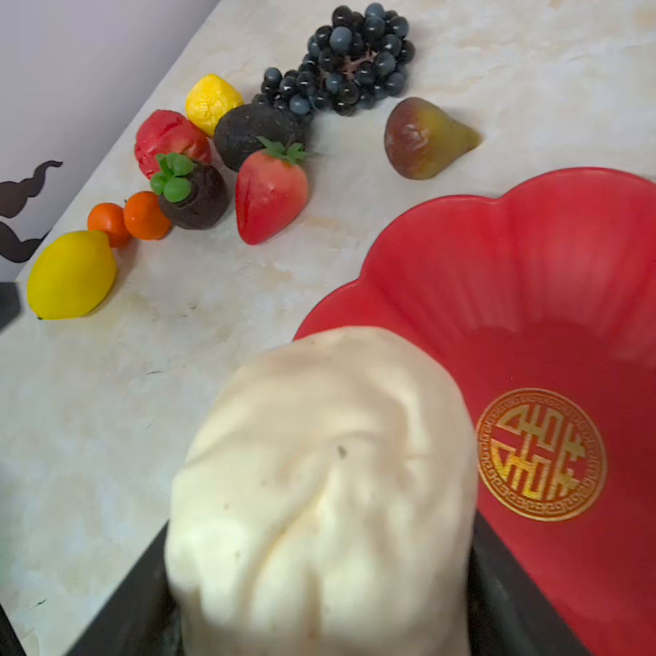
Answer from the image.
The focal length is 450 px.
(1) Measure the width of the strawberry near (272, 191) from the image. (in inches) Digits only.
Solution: 2.3
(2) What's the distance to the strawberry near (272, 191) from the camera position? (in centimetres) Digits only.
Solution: 34.9
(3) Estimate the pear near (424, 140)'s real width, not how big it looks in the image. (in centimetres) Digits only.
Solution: 5.3
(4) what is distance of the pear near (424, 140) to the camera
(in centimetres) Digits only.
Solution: 30.7
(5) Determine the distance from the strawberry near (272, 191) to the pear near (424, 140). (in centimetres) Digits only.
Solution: 11.9
